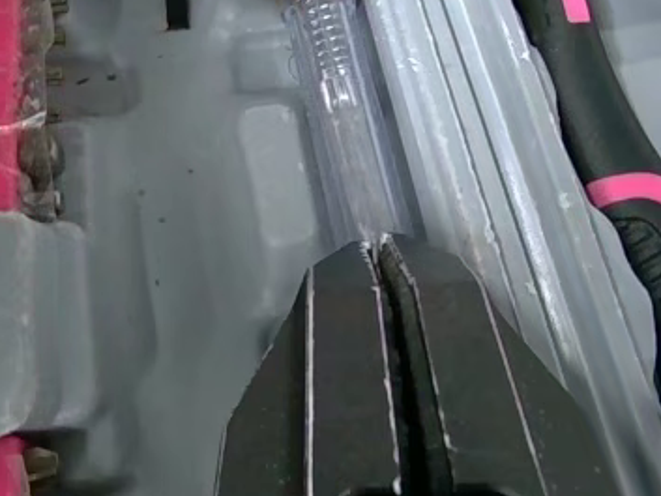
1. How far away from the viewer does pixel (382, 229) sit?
10.5 cm.
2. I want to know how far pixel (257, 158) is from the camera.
11.4 cm.
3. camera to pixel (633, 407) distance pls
9.4 cm.
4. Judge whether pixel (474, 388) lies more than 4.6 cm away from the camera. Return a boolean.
True
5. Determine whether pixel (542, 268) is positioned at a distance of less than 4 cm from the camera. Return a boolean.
False
